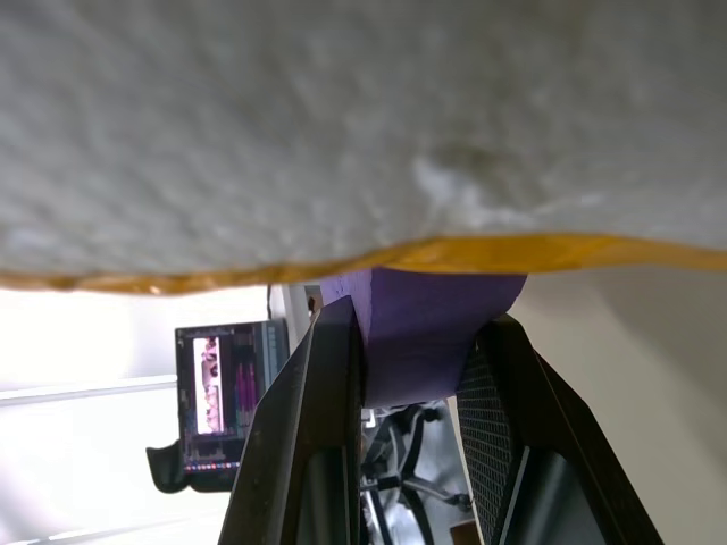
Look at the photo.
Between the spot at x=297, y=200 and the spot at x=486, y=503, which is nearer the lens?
spot at x=297, y=200
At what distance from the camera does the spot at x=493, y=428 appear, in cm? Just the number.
7.0
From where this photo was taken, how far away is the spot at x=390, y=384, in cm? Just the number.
8.4
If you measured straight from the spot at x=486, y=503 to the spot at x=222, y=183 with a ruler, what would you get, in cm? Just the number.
6.4
